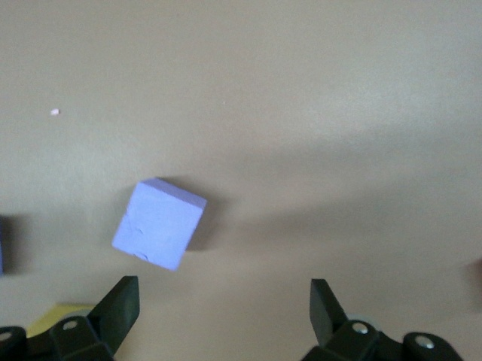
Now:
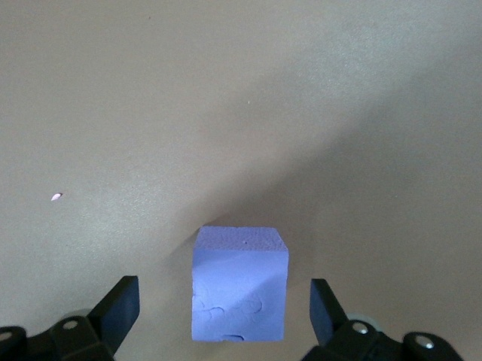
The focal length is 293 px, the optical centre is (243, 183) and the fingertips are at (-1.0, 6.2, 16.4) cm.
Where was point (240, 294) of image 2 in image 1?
[158, 226]
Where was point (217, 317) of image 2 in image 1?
[135, 236]
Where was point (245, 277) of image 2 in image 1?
[166, 216]
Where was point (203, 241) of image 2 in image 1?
[148, 182]
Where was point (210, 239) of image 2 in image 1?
[154, 183]
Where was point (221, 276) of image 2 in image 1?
[150, 208]
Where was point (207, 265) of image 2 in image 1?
[144, 197]
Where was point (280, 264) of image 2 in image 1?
[194, 216]
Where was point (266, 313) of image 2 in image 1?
[170, 247]
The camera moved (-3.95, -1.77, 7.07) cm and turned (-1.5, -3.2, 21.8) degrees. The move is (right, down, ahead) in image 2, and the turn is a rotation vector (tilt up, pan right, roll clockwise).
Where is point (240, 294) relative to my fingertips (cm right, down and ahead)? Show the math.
Match in image 1: (158, 226)
Lens distortion: small
Without the rotation = (158, 226) rotated by (1.5, 3.2, -21.8) degrees = (196, 243)
Disparity in y = 243 - 294 = -51 px
Pixels from centre = 243 - 183 = 60 px
Depth = (focal length × move down - pixels from centre × move ahead) / disparity = (293 × (-1.77) - 60 × 7.07) / (-51) = (-518.61 - 424.2) / (-51) = -942.81 / (-51) = 18.5 cm
Right of the camera = (x - centre x) × depth / focal length = (240 - 243) × 18.5 / 293 = -0.2 cm
Down from the camera = (y - centre y) × depth / focal length = (294 - 183) × 18.5 / 293 = 7.0 cm
From the fingertips = (right, down, depth) - fingertips = (-0.2, 7.0, 18.5) - (-1.0, 6.2, 16.4) = (0.8, 0.8, 2.1) cm
Between the fingers? no
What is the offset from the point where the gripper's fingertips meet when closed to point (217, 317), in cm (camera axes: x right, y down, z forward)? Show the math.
Match in image 1: (135, 236)
Lens distortion: small
Without the rotation = (135, 236) rotated by (1.5, 3.2, -21.8) degrees = (179, 260)
Disparity in y = 260 - 317 = -57 px
Pixels from centre = 260 - 183 = 77 px
Depth = (focal length × move down - pixels from centre × move ahead) / disparity = (293 × (-1.77) - 77 × 7.07) / (-57) = (-518.61 - 544.39) / (-57) = -1063 / (-57) = 18.6 cm
Right of the camera = (x - centre x) × depth / focal length = (217 - 243) × 18.6 / 293 = -1.7 cm
Down from the camera = (y - centre y) × depth / focal length = (317 - 183) × 18.6 / 293 = 8.5 cm
From the fingertips = (right, down, depth) - fingertips = (-1.7, 8.5, 18.6) - (-1.0, 6.2, 16.4) = (-0.7, 2.3, 2.2) cm
Between the fingers? no
